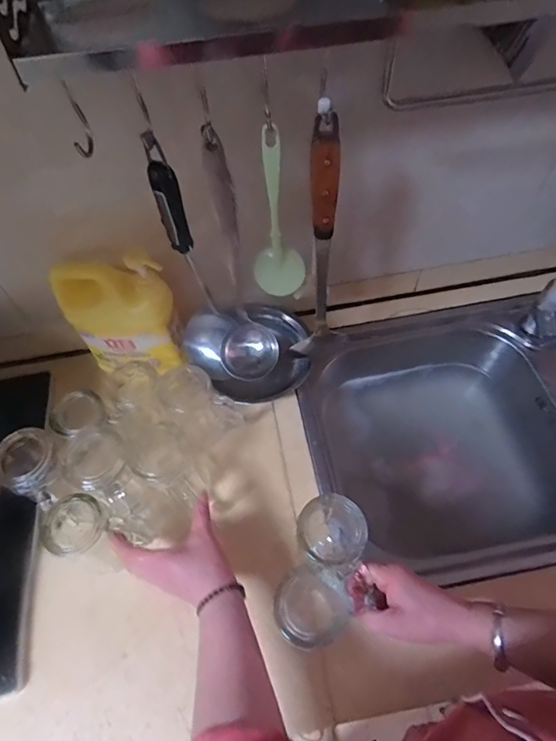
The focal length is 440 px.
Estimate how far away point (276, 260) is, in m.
0.425
